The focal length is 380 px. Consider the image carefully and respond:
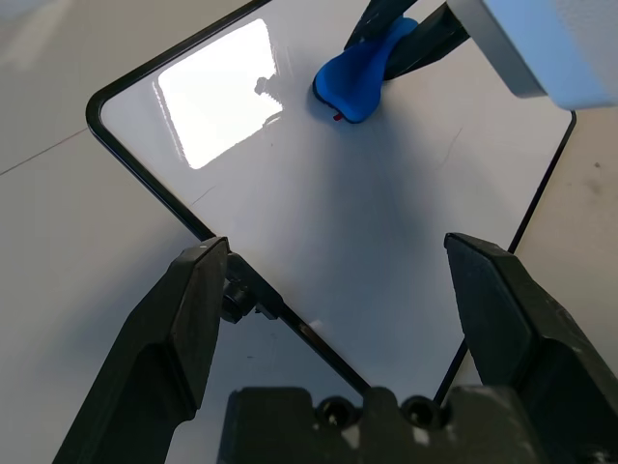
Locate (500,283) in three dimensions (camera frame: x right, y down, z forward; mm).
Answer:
(45, 12, 89)

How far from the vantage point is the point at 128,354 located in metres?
0.072

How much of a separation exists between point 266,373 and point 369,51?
165 mm

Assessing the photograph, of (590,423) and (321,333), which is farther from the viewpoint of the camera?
(321,333)

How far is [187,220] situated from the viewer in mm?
167

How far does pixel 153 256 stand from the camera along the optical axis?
0.557 feet

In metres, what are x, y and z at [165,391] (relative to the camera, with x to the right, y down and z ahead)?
(-0.030, 0.033, 0.080)

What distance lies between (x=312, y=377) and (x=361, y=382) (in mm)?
23

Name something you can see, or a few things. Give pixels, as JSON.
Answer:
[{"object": "little black knob", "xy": [241, 298]}]

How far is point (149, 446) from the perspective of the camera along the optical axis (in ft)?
0.240

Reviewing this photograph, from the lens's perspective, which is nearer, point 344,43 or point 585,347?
point 585,347

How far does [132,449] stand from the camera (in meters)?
0.067

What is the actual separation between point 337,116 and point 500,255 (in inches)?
5.30

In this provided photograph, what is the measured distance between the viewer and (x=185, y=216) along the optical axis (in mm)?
168

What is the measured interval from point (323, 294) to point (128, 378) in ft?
0.388

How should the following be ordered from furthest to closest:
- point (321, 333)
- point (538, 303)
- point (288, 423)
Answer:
point (321, 333), point (538, 303), point (288, 423)

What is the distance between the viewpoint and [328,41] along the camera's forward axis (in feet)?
0.726

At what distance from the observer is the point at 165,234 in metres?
0.173
